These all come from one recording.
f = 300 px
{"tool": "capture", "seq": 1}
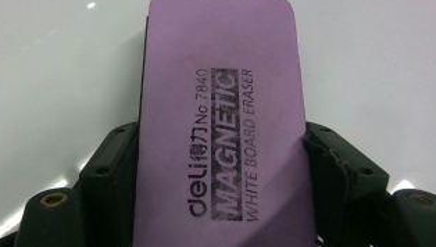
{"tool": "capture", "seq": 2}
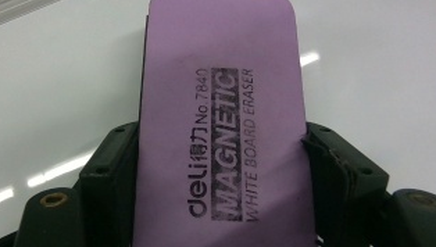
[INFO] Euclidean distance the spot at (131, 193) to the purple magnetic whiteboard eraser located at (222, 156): 1.0 inches.
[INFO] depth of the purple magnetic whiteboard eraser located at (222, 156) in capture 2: 3.2 inches.
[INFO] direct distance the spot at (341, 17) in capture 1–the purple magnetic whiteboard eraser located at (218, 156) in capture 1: 4.1 inches.
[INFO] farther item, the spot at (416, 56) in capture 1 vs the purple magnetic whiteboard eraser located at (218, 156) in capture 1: The spot at (416, 56) in capture 1.
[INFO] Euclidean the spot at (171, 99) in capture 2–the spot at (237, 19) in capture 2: 1.3 inches.
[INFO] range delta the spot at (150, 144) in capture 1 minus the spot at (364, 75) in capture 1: -2.3 inches.
